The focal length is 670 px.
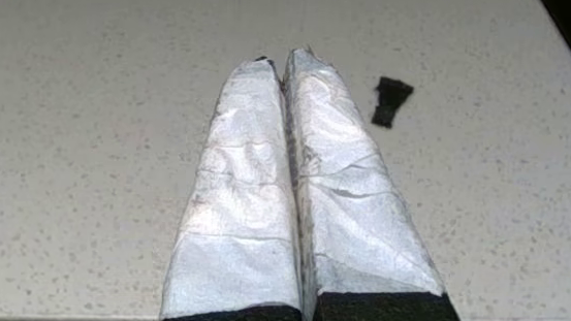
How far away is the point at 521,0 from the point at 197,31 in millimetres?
271

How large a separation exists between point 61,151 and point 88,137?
0.019 metres

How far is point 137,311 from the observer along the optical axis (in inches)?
13.65

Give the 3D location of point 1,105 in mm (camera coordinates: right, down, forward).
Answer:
(-196, -38, 446)

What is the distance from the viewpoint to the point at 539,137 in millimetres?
458

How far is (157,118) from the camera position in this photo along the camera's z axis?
0.446 meters

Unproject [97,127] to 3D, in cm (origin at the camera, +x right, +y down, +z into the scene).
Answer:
(-12.5, -2.2, 43.8)

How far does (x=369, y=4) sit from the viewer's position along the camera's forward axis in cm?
55.7

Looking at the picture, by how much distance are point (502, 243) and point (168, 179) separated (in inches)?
7.70

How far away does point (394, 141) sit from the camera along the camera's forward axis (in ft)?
1.467

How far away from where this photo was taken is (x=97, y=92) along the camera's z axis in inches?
18.14

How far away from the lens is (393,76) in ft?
1.620

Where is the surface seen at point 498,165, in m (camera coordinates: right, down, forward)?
(0.131, 0.002, 0.438)

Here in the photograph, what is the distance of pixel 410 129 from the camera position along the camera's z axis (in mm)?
456

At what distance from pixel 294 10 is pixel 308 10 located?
11 millimetres

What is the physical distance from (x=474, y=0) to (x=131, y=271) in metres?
0.370

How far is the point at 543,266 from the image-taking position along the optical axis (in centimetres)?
38.6

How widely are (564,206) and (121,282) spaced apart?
260 mm
